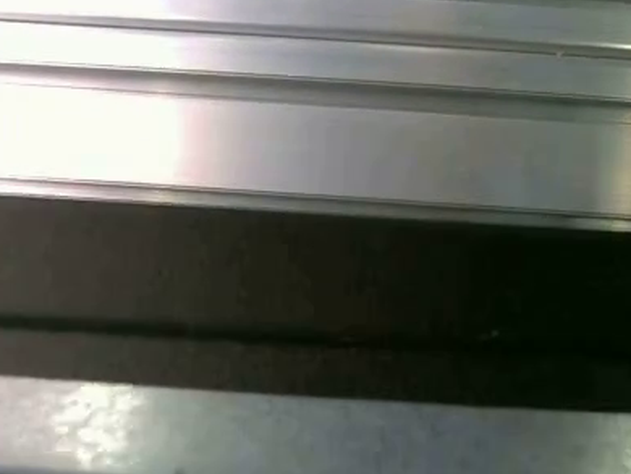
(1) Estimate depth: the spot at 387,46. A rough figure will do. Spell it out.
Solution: Twenty-two centimetres
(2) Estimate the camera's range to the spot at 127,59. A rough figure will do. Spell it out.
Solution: Twenty-three centimetres
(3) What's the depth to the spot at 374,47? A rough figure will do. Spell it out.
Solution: Twenty-two centimetres
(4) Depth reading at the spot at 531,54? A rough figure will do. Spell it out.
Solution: Twenty-one centimetres
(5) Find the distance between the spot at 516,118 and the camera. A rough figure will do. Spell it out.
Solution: Twenty-one centimetres
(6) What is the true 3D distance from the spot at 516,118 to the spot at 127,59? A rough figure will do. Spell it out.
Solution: Fourteen centimetres
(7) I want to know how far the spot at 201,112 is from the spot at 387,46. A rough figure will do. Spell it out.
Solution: Seven centimetres
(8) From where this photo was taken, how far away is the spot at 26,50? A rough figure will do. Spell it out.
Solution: Twenty-three centimetres
